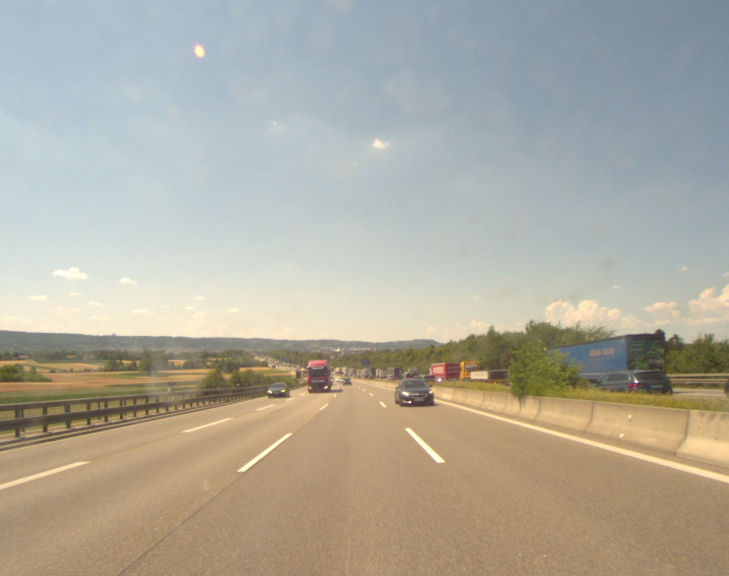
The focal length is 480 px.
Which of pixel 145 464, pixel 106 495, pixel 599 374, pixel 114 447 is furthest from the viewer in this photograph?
pixel 599 374

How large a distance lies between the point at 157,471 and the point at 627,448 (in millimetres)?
9646

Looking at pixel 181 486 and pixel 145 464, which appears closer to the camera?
pixel 181 486

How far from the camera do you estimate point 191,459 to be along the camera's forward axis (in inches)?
413

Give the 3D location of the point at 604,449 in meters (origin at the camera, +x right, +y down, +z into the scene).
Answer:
(5.07, 3.42, 9.86)

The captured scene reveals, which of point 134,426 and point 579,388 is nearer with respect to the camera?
point 579,388

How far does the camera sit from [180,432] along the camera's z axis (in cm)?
1648

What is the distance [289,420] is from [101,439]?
24.6 feet

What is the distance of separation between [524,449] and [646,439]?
2.33 meters

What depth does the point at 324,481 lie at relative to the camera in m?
7.60

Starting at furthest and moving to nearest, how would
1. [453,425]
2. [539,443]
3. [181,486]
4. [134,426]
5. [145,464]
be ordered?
[134,426]
[453,425]
[539,443]
[145,464]
[181,486]

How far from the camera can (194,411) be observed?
27282 mm

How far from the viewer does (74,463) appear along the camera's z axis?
10.4m

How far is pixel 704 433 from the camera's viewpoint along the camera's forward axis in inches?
308

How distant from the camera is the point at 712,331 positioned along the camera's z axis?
41.9 m

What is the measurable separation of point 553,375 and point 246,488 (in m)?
12.1

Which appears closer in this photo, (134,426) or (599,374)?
(134,426)

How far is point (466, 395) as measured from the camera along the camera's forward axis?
25363 millimetres

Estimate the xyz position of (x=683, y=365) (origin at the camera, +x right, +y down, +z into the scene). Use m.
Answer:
(28.46, 7.08, 43.15)

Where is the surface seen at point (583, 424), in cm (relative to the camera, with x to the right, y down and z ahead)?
(555, 347, 1193)

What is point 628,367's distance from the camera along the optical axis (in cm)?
3157

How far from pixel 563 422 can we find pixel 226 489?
9.73 metres

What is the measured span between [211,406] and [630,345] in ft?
90.4
